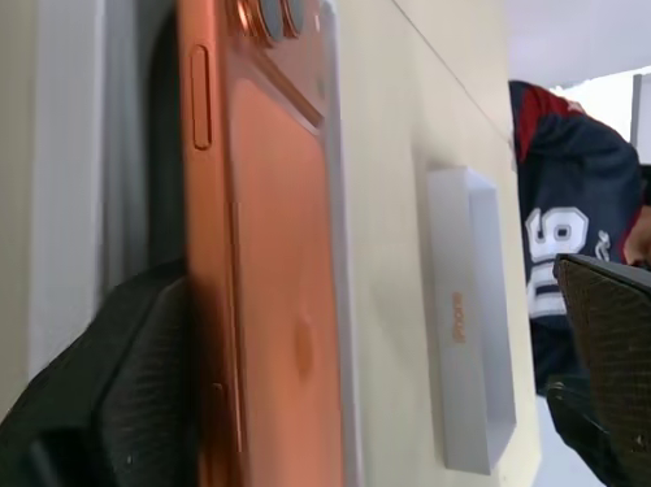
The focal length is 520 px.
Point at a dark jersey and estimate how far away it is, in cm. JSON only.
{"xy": [587, 224], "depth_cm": 103.9}
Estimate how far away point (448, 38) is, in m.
0.41
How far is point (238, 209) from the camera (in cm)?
8.3
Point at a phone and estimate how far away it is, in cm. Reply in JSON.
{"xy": [255, 68], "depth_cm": 9.7}
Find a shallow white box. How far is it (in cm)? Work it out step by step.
Position in the image: (472, 313)
Opposite edges: (461, 167), (482, 473)
Apparent size = √((482 - 461)² + (473 - 167)²) = 307 px
Physical size ≈ 18.4 cm
Distance = focal length · physical size / apparent size = 520 · 18.4 / 307 = 31.2 cm
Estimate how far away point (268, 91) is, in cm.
10.3
